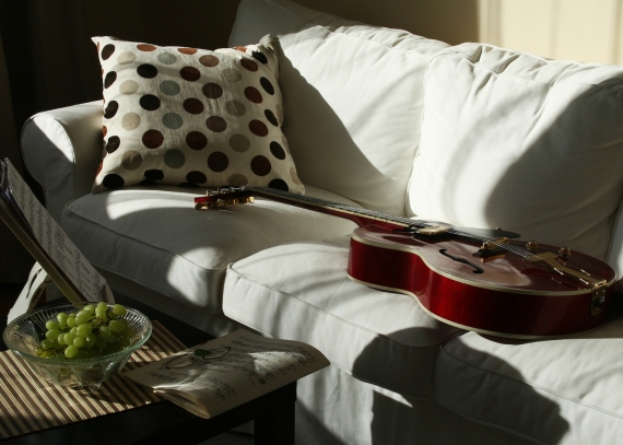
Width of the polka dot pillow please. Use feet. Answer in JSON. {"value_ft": 1.6}
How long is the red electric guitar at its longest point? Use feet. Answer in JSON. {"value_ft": 2.9}
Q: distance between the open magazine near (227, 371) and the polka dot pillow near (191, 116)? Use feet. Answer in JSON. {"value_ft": 3.7}
